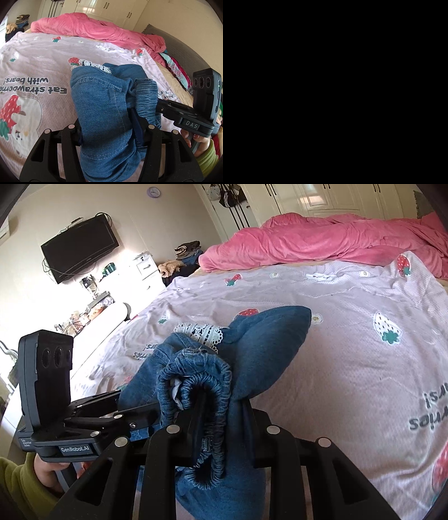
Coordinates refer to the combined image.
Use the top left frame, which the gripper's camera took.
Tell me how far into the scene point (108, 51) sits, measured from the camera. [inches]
19.2
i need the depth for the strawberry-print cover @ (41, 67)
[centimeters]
20.6
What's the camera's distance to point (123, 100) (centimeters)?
11.2
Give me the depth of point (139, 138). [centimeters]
7.1
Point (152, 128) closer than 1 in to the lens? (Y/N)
N
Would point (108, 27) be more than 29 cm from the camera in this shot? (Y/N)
Y
